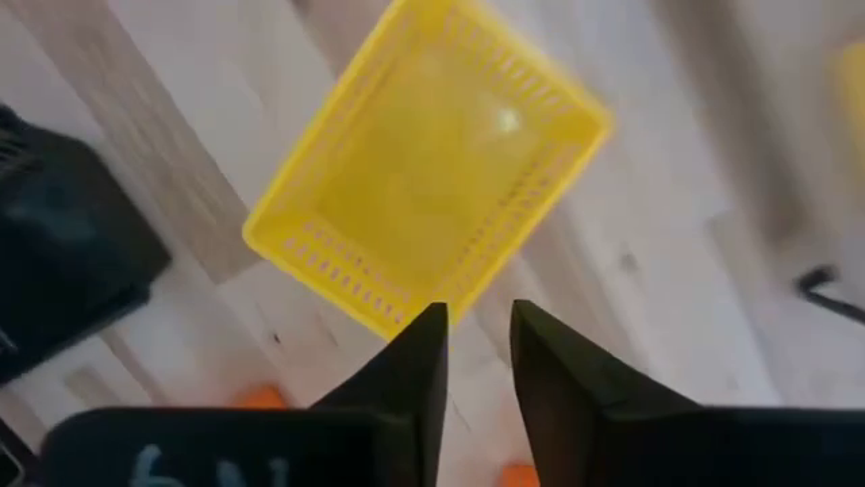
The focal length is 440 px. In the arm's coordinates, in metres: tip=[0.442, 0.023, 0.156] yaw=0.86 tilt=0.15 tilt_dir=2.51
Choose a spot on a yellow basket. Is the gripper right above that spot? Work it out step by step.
Yellow basket: at (426, 190)
Going straight down, the gripper lands at: (460, 221)
Error right in the image ≈ -0.020 m
Error up in the image ≈ 0.019 m
Image right, in the arm's axes = (cos(yaw), sin(yaw)) = (cos(0.86), sin(0.86)) = (0.652, 0.758)
Image up, in the arm's axes = (-sin(yaw), cos(yaw)) = (-0.758, 0.652)
Move = error right × image right + error up × image up = -0.020 × (0.652, 0.758) + 0.019 × (-0.758, 0.652) = (-0.027, -0.003) m
New position = tip + move = (0.442, 0.023) + (-0.027, -0.003) = (0.415, 0.020) m
Length of the move = √((-0.027)² + (-0.003)²) = 0.027 m
Lined up (within 0.02 m)? 0.027 ≥ 0.02, so no
